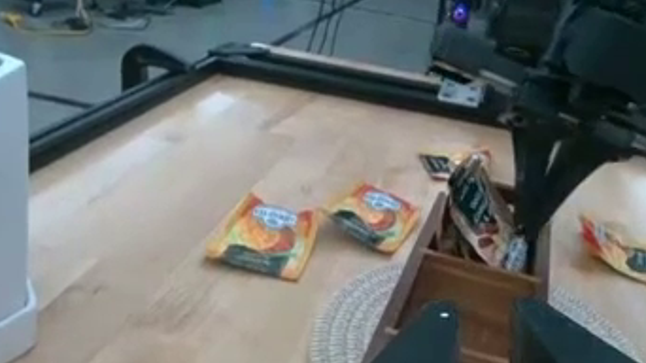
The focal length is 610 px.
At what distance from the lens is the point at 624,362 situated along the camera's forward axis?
71mm

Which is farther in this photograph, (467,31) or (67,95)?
(67,95)

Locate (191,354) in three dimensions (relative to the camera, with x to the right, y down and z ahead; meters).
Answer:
(-0.069, 0.094, 0.341)

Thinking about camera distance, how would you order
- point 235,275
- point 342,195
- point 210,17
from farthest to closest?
1. point 210,17
2. point 342,195
3. point 235,275

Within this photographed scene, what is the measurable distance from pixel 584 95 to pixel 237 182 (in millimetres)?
307

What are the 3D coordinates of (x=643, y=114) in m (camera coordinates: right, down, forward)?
(0.182, -0.039, 0.327)

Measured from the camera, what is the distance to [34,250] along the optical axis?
41.6cm

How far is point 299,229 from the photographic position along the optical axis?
458 mm

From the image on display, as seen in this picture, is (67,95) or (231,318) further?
(67,95)

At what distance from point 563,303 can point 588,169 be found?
4.49 inches

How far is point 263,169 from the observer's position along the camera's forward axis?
0.554 m

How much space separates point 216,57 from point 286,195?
329 mm

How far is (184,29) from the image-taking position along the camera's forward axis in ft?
11.006

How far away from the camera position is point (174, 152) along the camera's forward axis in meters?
0.568

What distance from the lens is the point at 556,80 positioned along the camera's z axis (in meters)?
0.317

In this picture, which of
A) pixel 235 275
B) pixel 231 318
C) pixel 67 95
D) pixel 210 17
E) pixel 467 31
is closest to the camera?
pixel 467 31

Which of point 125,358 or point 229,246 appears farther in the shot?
point 229,246

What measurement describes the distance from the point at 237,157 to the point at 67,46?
299.5 centimetres

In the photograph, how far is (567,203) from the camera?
552 mm

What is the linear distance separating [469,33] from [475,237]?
0.114 metres

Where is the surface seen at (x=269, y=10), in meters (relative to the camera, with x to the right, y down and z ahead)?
(-0.310, -1.039, 3.871)

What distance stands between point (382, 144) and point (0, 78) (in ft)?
1.296

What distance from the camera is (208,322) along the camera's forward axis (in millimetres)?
367
